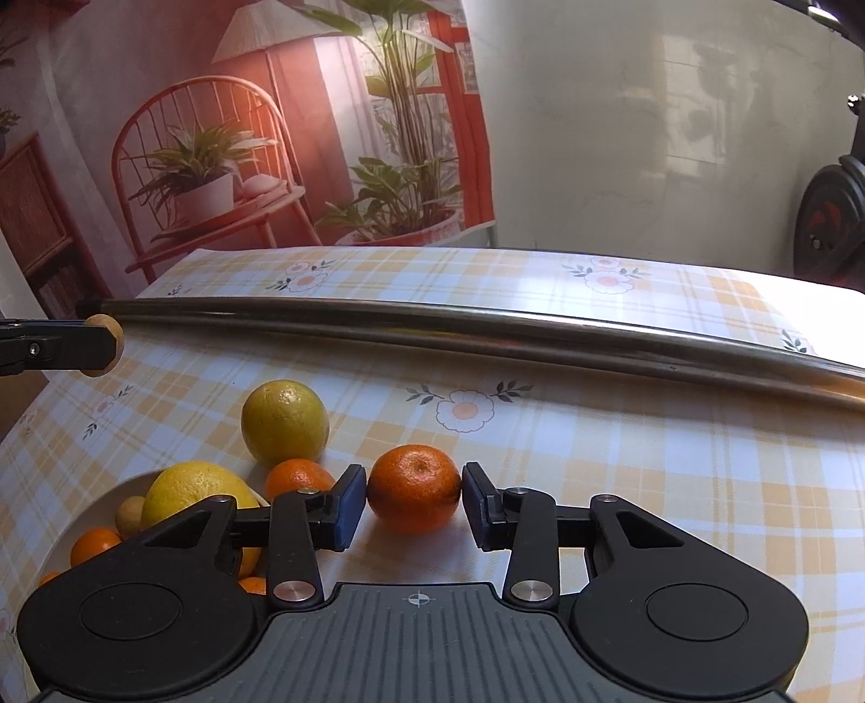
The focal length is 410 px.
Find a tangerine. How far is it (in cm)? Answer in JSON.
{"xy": [412, 486], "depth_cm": 14.2}
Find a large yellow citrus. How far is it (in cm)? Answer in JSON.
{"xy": [284, 418], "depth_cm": 18.3}
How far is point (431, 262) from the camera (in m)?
0.35
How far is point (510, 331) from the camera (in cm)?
22.1
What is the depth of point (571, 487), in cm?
16.9
